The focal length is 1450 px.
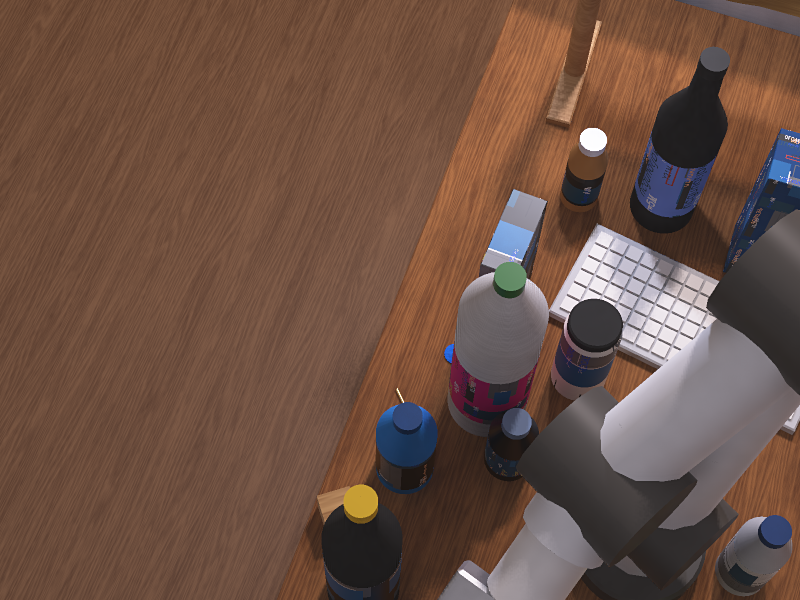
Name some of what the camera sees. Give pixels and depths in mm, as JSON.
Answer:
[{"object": "bottle", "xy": [754, 555], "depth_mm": 1426}]

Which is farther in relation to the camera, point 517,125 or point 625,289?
point 517,125

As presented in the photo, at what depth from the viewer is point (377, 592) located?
1.400 meters

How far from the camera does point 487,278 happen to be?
1.387 m

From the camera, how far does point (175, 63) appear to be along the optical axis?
8.956 feet

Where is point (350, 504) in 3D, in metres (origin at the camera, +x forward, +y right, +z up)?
(1.251, -0.043, -0.176)

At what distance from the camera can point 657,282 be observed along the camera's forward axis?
5.460ft

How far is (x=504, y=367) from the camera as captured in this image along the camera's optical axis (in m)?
1.419

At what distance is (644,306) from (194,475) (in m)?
0.997

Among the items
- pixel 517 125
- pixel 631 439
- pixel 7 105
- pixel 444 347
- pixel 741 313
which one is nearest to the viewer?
pixel 741 313

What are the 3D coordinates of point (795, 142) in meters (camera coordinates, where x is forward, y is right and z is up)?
(1.514, 0.412, 0.164)

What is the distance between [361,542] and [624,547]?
0.796ft

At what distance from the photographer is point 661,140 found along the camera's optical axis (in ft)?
5.117

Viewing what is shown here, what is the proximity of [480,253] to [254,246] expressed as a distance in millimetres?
940

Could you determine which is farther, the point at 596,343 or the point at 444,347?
the point at 444,347

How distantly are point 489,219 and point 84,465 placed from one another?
0.989m

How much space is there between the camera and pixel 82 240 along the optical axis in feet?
8.420

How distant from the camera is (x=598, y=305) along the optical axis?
1504mm
